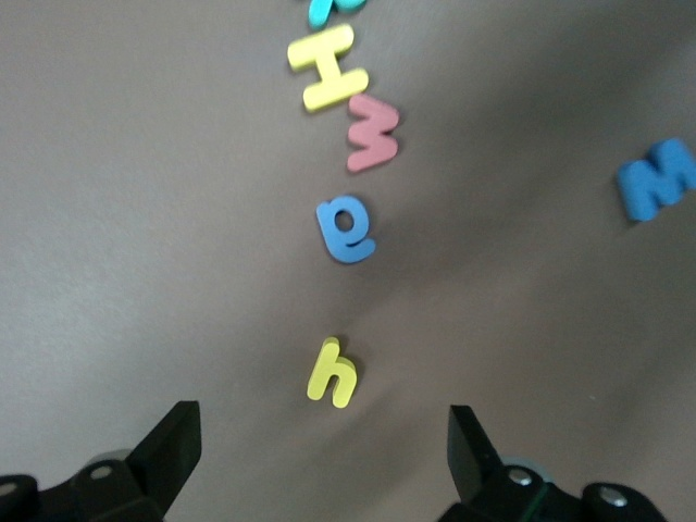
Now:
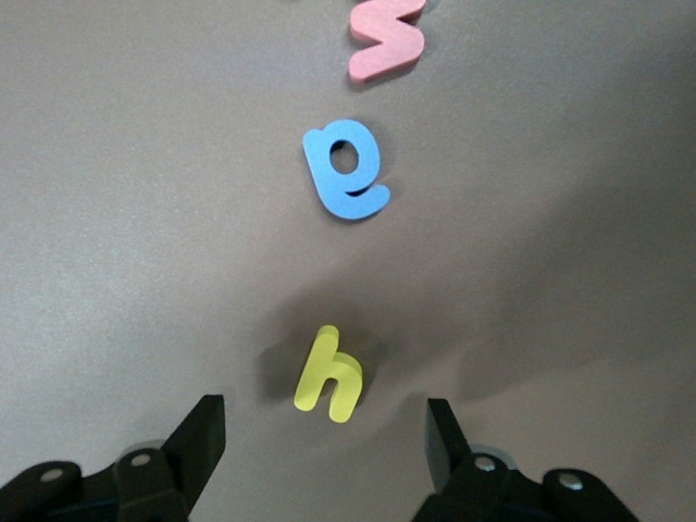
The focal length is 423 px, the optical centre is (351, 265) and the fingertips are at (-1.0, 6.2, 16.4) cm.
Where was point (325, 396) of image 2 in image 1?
[329, 388]
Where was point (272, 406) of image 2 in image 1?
[289, 397]
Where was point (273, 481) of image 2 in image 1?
[288, 457]
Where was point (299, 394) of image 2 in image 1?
[311, 387]
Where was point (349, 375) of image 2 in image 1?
[348, 373]
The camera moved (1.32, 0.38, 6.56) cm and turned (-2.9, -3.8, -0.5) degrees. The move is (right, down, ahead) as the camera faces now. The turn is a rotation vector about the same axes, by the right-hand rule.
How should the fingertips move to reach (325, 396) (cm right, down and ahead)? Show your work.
Match in image 1: (329, 388)
Lens distortion: small
Without the rotation = (329, 388) rotated by (2.9, 3.8, 0.5) degrees = (356, 365)
Parallax in x = 356 - 325 = 31 px
Pixels from centre = 356 - 351 = 5 px
Depth = (focal length * move right - pixels from centre * move ahead) / parallax = (423 * 1.32 - 5 * 6.56) / 31 = (558.36 - 32.8) / 31 = 525.56 / 31 = 17.0 cm
Right of the camera = (x - centre x) * depth / focal length = (325 - 351) * 17.0 / 423 = -1.0 cm
Down from the camera = (y - centre y) * depth / focal length = (396 - 265) * 17.0 / 423 = 5.3 cm
Offset = (right, down, depth) - fingertips = (-1.0, 5.3, 17.0) - (-1.0, 6.2, 16.4) = (0.0, -0.9, 0.6) cm
Between the fingers? maybe
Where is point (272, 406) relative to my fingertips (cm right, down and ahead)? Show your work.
Match in image 1: (289, 397)
Lens distortion: small
Without the rotation = (289, 397) rotated by (2.9, 3.8, 0.5) degrees = (317, 373)
Parallax in x = 317 - 272 = 45 px
Pixels from centre = 317 - 351 = -34 px
Depth = (focal length * move right - pixels from centre * move ahead) / parallax = (423 * 1.32 - (-34) * 6.56) / 45 = (558.36 - (-223.04)) / 45 = 781.4 / 45 = 17.4 cm
Right of the camera = (x - centre x) * depth / focal length = (272 - 351) * 17.4 / 423 = -3.2 cm
Down from the camera = (y - centre y) * depth / focal length = (406 - 265) * 17.4 / 423 = 5.8 cm
Offset = (right, down, depth) - fingertips = (-3.2, 5.8, 17.4) - (-1.0, 6.2, 16.4) = (-2.2, -0.4, 1.0) cm
Between the fingers? maybe
